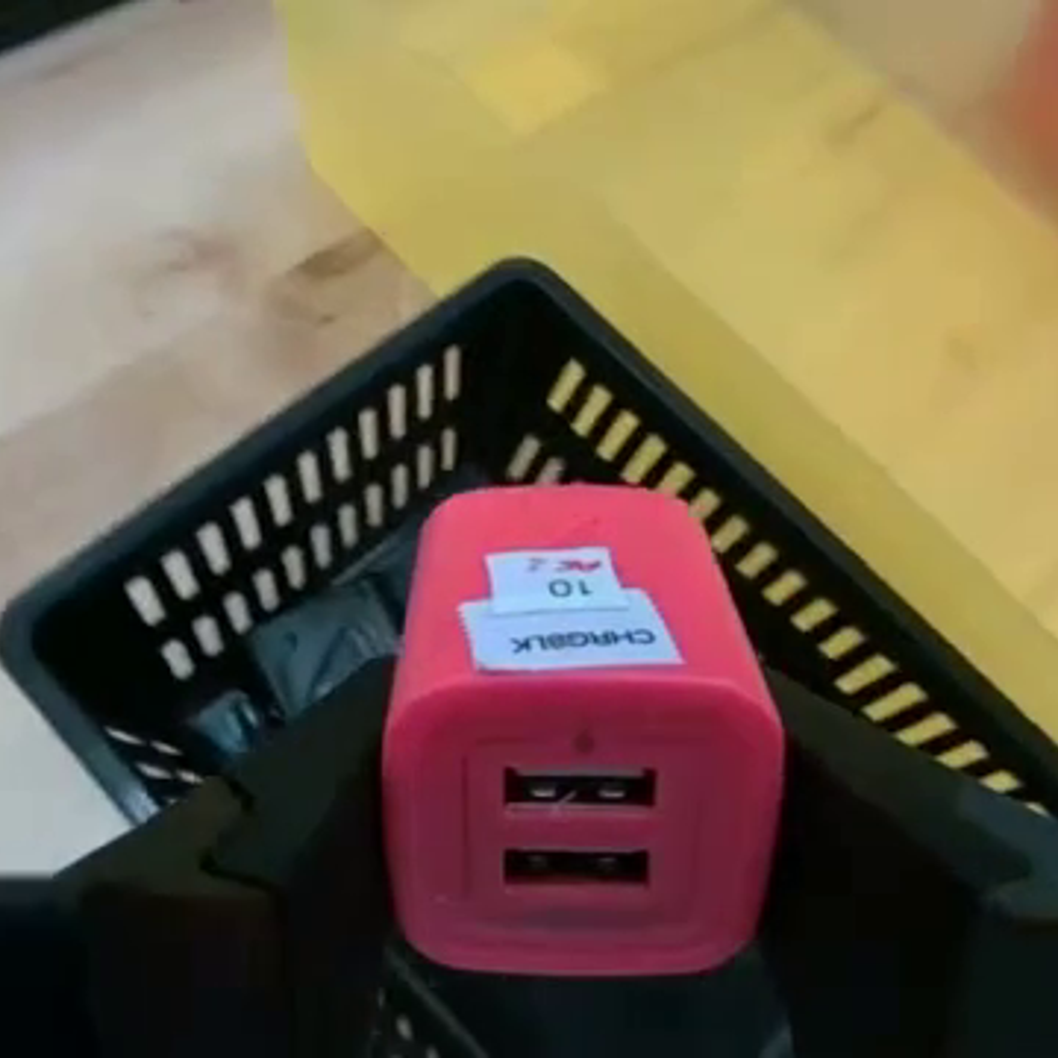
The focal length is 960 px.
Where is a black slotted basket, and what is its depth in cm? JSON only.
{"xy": [506, 395], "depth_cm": 19.0}
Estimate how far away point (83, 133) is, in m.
0.234
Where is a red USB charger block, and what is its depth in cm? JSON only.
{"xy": [583, 730], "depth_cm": 7.7}
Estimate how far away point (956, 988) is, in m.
0.063
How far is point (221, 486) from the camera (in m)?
0.148
